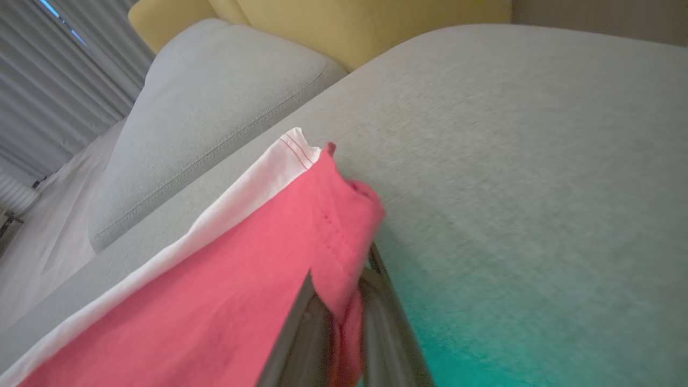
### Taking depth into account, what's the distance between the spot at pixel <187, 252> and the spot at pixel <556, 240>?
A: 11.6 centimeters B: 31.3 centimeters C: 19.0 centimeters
C

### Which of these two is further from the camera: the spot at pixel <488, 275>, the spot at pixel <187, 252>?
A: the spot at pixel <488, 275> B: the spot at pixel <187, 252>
B

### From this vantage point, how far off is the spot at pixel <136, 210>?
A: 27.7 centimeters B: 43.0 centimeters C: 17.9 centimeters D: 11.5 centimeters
B

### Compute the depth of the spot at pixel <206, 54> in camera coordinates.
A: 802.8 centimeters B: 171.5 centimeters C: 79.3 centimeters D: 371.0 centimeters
C

